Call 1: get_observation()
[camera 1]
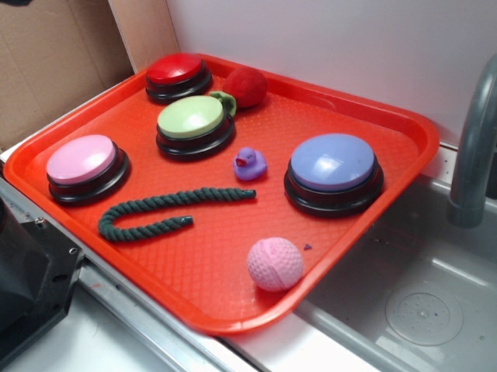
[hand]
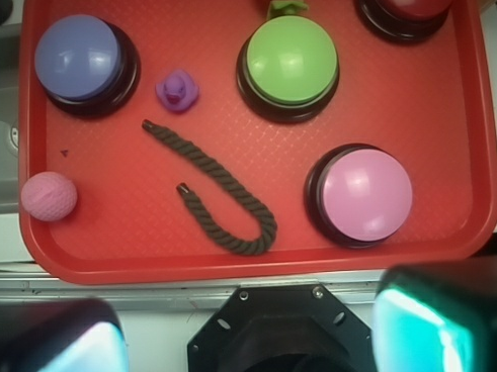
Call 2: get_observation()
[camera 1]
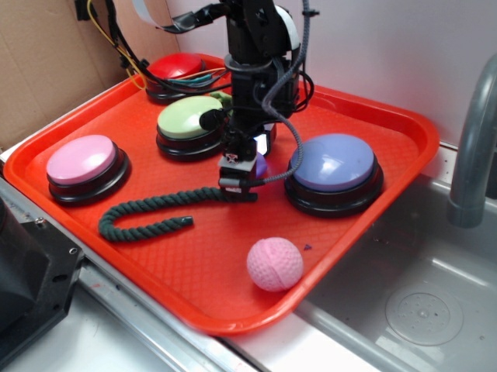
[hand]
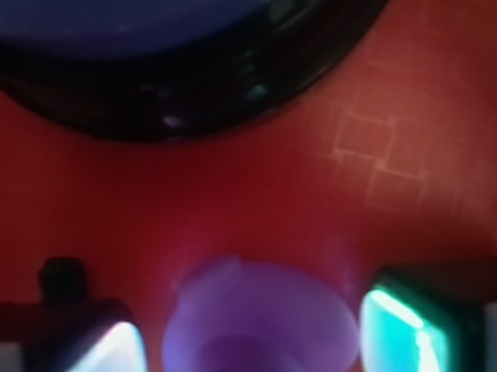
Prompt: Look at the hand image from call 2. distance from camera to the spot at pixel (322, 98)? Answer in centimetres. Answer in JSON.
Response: {"result_cm": 6.3}

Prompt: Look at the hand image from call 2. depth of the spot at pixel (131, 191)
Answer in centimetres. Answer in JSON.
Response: {"result_cm": 6.6}

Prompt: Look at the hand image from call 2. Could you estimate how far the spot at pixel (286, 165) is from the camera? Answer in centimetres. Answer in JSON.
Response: {"result_cm": 6.4}

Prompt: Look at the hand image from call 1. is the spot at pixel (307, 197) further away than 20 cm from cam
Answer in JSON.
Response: {"result": true}

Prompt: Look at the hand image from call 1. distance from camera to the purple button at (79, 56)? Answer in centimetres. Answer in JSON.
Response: {"result_cm": 25.8}

